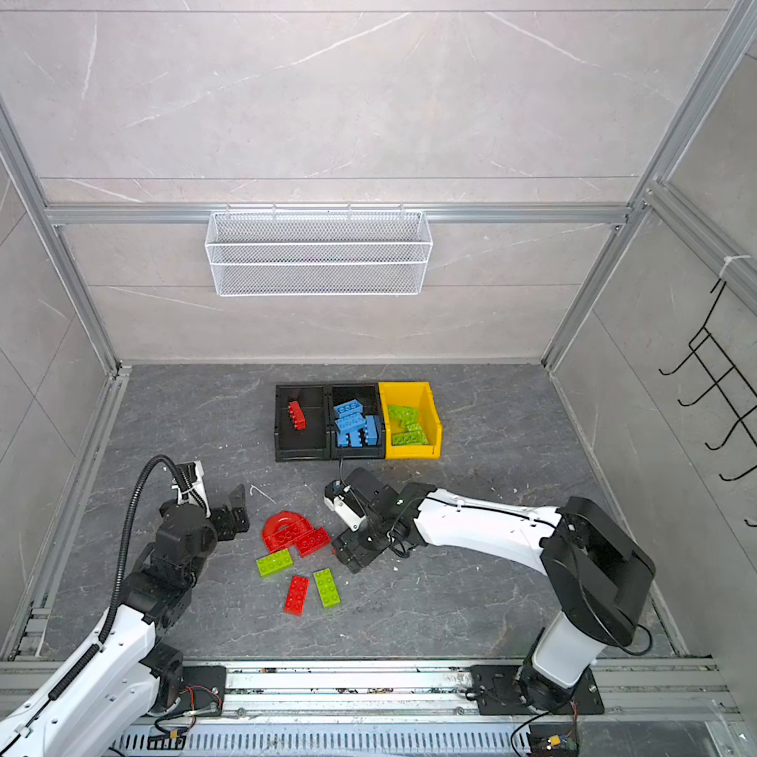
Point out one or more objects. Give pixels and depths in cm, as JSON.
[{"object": "yellow plastic bin", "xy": [412, 419], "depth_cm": 110.6}, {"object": "green lego", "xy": [404, 416], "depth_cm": 109.4}, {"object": "red lego", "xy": [297, 593], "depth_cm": 83.7}, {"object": "green lego", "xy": [411, 434], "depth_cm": 105.5}, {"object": "white wire mesh basket", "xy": [241, 261], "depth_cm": 95.6}, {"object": "green lego", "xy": [276, 562], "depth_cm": 87.4}]
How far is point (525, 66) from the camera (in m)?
0.757
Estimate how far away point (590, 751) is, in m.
0.703
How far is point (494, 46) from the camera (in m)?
0.733
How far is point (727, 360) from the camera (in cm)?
73.5
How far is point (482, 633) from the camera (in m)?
0.813
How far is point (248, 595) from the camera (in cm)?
84.9
